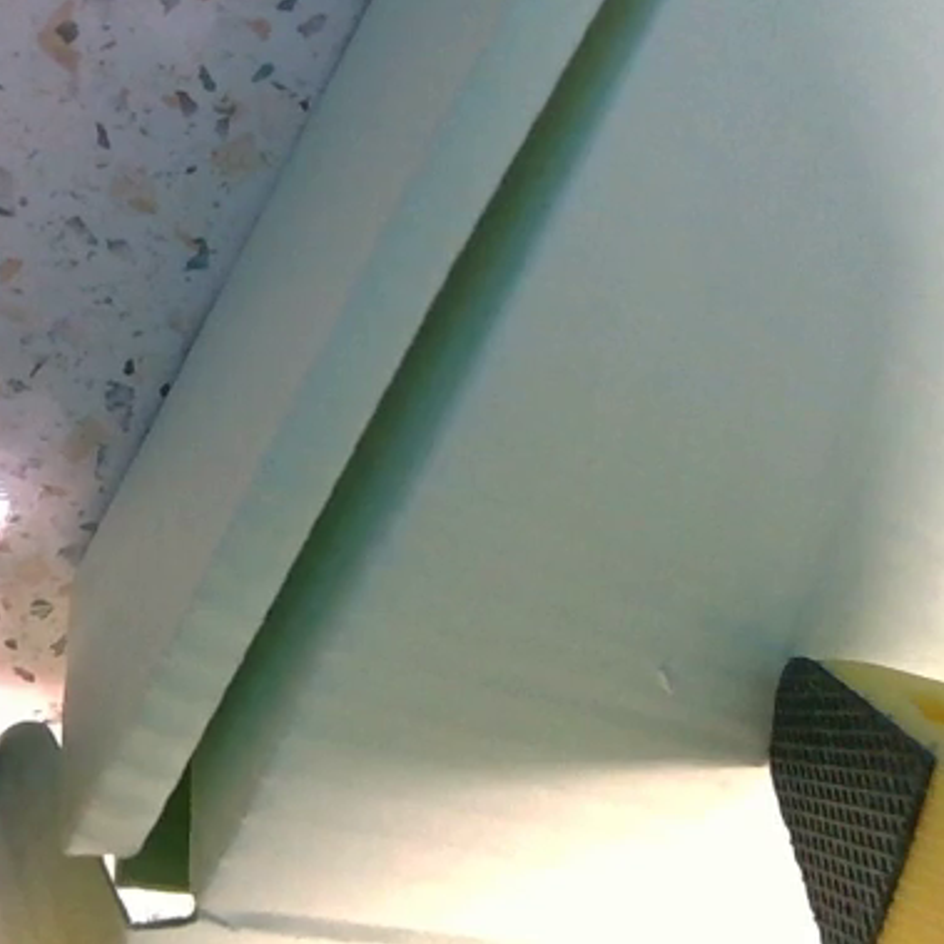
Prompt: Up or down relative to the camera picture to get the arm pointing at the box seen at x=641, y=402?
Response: I'd say up.

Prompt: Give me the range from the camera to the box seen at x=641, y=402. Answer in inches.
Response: I'd say 3.1 inches.

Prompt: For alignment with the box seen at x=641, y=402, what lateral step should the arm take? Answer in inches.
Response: 0.8 inches to the right.

